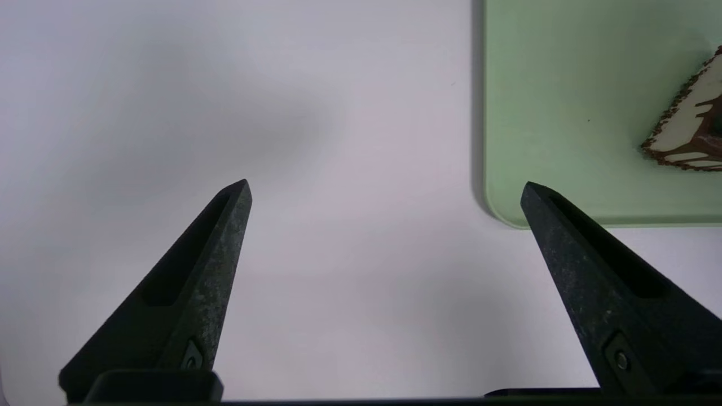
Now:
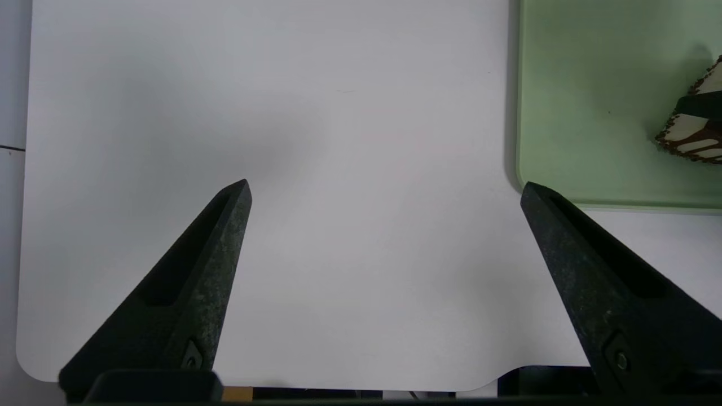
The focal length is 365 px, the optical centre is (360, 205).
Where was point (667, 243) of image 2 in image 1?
[655, 261]
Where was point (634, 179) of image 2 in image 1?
[618, 193]
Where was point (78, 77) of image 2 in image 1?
[21, 121]
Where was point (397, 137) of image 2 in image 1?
[356, 164]
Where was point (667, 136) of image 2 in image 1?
[653, 146]
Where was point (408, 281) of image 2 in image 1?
[374, 313]
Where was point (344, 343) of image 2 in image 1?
[313, 377]
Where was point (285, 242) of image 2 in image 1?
[246, 280]
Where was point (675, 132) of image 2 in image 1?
[662, 142]
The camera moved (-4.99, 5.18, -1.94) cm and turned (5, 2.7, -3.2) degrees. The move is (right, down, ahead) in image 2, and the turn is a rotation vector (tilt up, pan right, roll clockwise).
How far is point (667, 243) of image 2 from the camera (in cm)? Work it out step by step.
Match in image 1: (655, 261)
Lens distortion: small
Corrected for the turn = (655, 261) rotated by (-5, -2.7, 3.2) degrees = (628, 307)
Shift in y = 307 - 243 = 64 px
Pixels from centre = 307 - 205 = 102 px
Depth = (focal length * move down - pixels from centre * move ahead) / shift = (365 * 5.18 - 102 * (-1.94)) / 64 = (1890.7 - (-197.88)) / 64 = 2088.58 / 64 = 32.6 cm
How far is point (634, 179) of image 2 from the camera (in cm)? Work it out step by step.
Match in image 1: (618, 193)
Lens distortion: small
Corrected for the turn = (618, 193) rotated by (-5, -2.7, 3.2) degrees = (593, 238)
Shift in y = 238 - 179 = 59 px
Pixels from centre = 238 - 205 = 33 px
Depth = (focal length * move down - pixels from centre * move ahead) / shift = (365 * 5.18 - 33 * (-1.94)) / 59 = (1890.7 - (-64.02)) / 59 = 1954.72 / 59 = 33.1 cm
